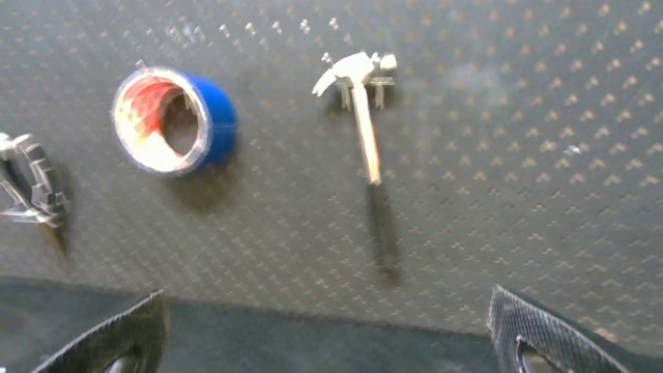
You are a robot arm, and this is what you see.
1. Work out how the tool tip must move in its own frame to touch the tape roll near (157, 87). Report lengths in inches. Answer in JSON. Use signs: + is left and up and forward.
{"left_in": 6.2, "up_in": 0.5, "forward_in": 9.1}
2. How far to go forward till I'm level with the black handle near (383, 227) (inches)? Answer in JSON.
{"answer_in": 7.6}
